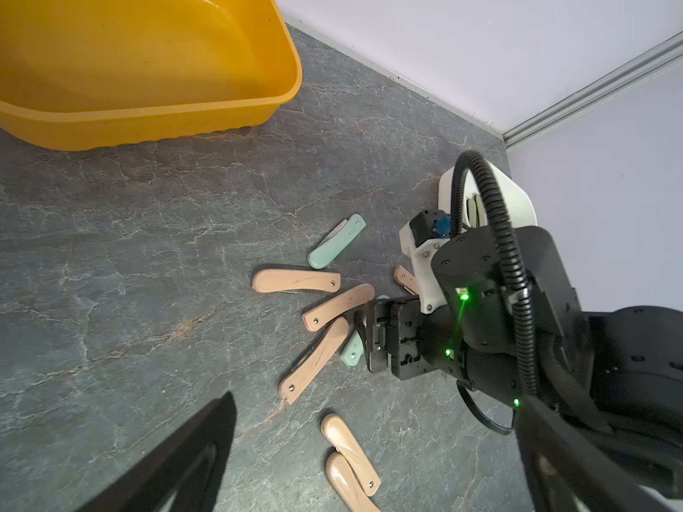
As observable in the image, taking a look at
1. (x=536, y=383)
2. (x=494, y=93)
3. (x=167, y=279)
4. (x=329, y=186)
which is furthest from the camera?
(x=494, y=93)

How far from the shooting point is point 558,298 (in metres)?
0.14

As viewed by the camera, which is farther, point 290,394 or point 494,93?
point 494,93

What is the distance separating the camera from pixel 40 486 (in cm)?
20.5

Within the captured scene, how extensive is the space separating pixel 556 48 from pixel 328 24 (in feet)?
1.40

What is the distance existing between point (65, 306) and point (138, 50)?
0.734ft

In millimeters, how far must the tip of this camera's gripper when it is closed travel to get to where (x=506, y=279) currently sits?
88

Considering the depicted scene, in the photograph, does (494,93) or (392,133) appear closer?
(392,133)

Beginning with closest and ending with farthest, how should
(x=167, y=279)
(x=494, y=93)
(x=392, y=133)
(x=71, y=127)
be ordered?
(x=71, y=127) → (x=167, y=279) → (x=392, y=133) → (x=494, y=93)

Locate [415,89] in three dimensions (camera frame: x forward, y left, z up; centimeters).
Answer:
(52.5, -14.1, 29.2)

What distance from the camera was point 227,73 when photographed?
0.33m

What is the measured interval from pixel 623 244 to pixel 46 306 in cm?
86.2

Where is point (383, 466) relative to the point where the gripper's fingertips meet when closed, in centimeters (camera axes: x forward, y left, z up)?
(24.1, -4.2, -18.2)

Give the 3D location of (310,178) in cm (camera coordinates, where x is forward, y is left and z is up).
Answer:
(36.1, 3.7, 9.0)

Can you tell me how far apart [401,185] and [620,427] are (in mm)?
377

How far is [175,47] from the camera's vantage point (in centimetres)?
30.4

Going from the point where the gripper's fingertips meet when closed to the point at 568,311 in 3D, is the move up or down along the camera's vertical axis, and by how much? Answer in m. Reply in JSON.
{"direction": "up", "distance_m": 0.021}

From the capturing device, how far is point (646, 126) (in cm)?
52.6

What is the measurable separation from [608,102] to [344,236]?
68.3 centimetres

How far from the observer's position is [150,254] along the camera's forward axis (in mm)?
260

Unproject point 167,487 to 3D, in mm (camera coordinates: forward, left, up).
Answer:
(71, 40, -50)

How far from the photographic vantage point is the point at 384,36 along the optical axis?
45.8cm

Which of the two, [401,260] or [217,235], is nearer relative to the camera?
[217,235]

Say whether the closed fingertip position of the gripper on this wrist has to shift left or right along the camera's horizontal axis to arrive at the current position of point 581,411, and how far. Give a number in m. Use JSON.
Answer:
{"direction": "right", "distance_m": 0.103}

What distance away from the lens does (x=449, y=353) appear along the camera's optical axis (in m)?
0.21

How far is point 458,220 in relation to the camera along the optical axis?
178 millimetres

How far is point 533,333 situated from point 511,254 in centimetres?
4.0
